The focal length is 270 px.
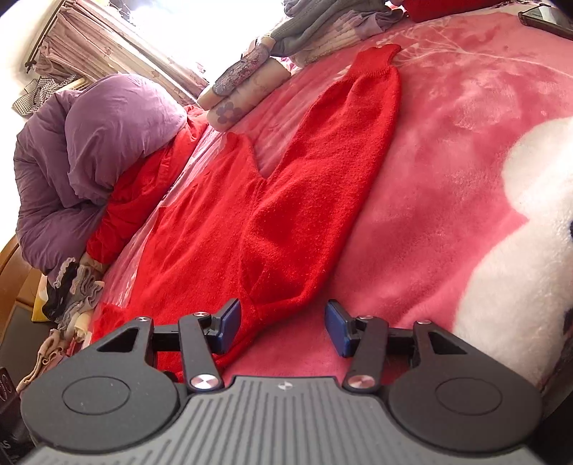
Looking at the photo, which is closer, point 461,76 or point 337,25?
point 461,76

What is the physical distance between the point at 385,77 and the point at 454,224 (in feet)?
0.614

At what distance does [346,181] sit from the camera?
18.1 centimetres

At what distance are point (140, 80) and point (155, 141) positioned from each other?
268mm

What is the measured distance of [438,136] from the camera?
0.482 feet

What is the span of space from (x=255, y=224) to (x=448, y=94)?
0.629 feet

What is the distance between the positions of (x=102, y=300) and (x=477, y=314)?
0.739 metres

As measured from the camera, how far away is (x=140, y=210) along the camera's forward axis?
0.660 metres

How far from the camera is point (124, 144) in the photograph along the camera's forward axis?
2.009 ft

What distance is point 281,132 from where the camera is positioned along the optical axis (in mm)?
312

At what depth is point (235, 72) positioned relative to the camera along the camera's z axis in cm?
44.7

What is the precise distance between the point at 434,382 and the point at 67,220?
1025 millimetres

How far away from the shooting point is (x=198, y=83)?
1849 millimetres

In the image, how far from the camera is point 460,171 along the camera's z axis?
123 millimetres

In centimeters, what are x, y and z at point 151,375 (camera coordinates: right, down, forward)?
(-3.3, 3.3, 5.4)

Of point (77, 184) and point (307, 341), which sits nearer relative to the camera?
point (307, 341)

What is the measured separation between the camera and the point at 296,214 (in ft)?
0.642

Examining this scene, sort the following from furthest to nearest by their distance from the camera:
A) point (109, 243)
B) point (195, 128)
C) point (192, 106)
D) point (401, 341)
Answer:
point (192, 106) > point (195, 128) > point (109, 243) > point (401, 341)

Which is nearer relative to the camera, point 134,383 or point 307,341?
point 134,383

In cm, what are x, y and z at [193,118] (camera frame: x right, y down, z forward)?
(-33.7, -45.9, 88.5)

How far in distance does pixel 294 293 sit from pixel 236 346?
2.24 inches

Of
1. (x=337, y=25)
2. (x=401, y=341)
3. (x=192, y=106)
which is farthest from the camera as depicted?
(x=192, y=106)

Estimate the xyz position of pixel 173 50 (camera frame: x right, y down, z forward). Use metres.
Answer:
(-0.961, -1.674, 1.746)
